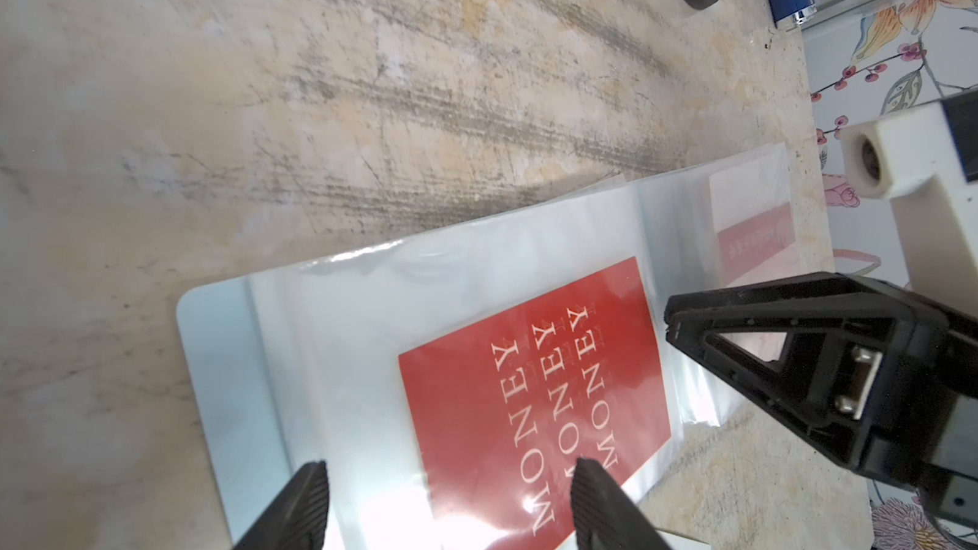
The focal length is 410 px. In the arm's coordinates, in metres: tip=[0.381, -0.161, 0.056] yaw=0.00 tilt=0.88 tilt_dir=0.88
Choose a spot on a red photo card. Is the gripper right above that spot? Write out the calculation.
Red photo card: pixel (538, 388)
Going straight down, the gripper lands at: (383, 451)
Gap right in the image ≈ 0.064 m
Gap up in the image ≈ 0.012 m
Image right, in the arm's axes = (cos(yaw), sin(yaw)) = (cos(0.00), sin(0.00)) = (1.000, 0.000)
Image up, in the arm's axes = (-sin(yaw), cos(yaw)) = (0.000, 1.000)
Move = gap right × image right + gap up × image up = 0.064 × (1.000, 0.000) + 0.012 × (0.000, 1.000) = (0.064, 0.012) m
New position = tip + move = (0.381, -0.161) + (0.064, 0.012) = (0.445, -0.149) m
Length of the move = √(0.064² + 0.012²) = 0.065 m
Lined up (within 0.02 m)? 0.065 ≥ 0.02, so no
